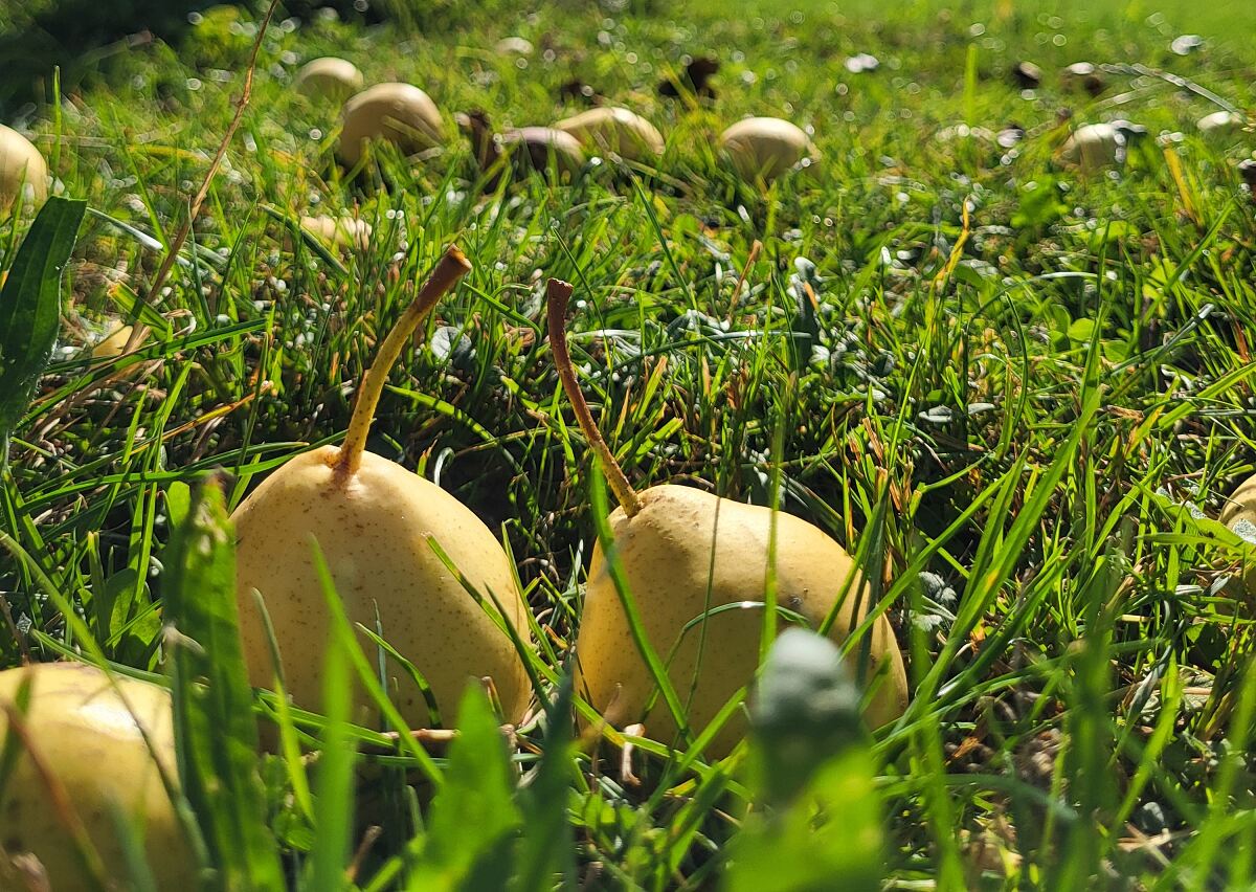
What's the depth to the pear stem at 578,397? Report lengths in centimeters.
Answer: Maybe 33.8 centimeters.
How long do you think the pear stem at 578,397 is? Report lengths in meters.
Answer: Roughly 0.049 meters.
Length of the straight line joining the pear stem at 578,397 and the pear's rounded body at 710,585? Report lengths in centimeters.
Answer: Around 5.4 centimeters.
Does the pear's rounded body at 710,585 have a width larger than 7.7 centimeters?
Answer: No.
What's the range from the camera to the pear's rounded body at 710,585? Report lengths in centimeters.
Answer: Roughly 30.6 centimeters from the viewpoint.
